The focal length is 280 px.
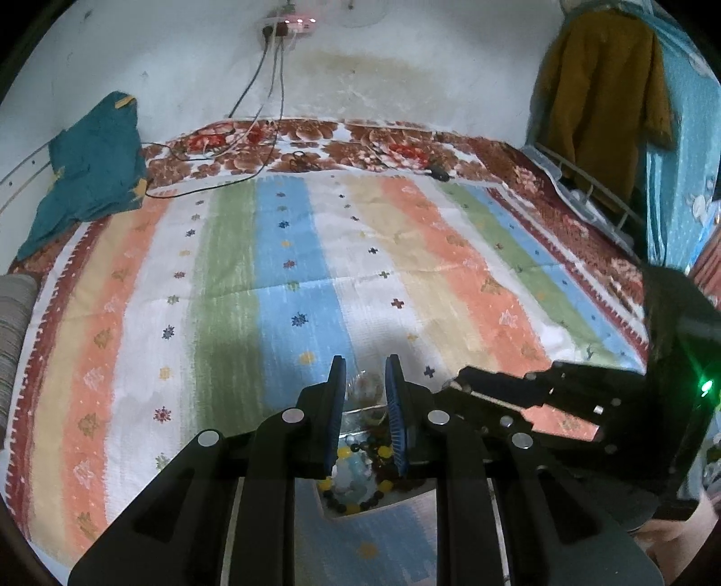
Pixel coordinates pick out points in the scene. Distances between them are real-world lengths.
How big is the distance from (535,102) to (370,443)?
58.49 inches

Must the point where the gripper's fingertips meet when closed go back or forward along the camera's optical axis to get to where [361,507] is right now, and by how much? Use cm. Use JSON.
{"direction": "forward", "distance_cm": 7.9}

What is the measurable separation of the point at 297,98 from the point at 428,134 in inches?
20.47

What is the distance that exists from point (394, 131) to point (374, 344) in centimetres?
85.7

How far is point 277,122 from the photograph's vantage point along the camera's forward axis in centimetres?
78.0

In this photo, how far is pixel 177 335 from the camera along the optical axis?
302 mm

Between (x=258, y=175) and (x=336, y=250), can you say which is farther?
(x=258, y=175)

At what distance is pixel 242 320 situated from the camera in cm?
34.1

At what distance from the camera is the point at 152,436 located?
0.206 meters

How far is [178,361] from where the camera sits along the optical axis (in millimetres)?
278

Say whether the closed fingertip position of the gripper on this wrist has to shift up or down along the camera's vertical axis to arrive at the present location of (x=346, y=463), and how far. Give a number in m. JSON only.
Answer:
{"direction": "down", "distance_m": 0.129}

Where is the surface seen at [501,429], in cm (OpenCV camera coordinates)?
(6.9, 6.6, 11.6)

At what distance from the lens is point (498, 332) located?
39.9cm

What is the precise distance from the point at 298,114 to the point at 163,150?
0.488 meters

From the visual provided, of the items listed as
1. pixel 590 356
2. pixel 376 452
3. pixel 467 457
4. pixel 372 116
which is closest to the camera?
pixel 467 457

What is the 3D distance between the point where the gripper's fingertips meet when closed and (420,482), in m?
0.194

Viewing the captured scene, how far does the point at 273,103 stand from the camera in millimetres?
745

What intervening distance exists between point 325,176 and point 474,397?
67.1 cm

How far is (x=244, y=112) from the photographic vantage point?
73.4cm

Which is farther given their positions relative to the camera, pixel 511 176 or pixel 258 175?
pixel 511 176

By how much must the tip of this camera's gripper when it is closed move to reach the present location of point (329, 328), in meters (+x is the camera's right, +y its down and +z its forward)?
(-0.047, 0.006, 0.228)

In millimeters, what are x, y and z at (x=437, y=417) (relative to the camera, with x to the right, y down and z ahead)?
(22, 37, 77)

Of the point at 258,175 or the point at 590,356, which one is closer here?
the point at 590,356

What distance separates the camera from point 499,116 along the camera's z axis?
957 millimetres

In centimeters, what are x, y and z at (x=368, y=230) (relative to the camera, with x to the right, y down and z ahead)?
(0.6, -12.8, 52.3)

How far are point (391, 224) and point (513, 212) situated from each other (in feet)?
1.580

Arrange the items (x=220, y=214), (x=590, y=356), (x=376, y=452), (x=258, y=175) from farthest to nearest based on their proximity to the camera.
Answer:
(x=258, y=175), (x=220, y=214), (x=590, y=356), (x=376, y=452)
